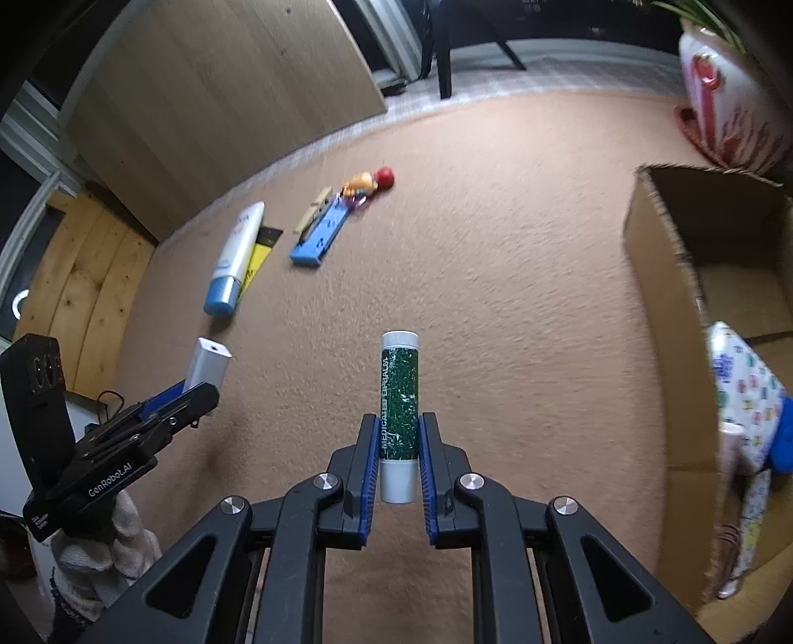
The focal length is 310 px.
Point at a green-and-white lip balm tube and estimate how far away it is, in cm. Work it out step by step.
Position in the image: (399, 402)
Edges: (397, 504), (401, 330)
Apparent size = sqrt((401 - 397)**2 + (504 - 330)**2) = 174 px
Physical size ~ 6.9 cm
Depth = focal length * physical size / apparent size = 310 * 6.9 / 174 = 12.3 cm
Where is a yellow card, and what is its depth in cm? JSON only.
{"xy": [258, 260], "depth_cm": 29.6}
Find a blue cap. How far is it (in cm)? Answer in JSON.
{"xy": [221, 296], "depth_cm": 26.1}
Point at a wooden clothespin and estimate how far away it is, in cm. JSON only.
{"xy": [312, 211], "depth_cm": 26.0}
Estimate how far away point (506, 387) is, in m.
0.162
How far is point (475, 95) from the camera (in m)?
0.278
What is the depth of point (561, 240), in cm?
17.7
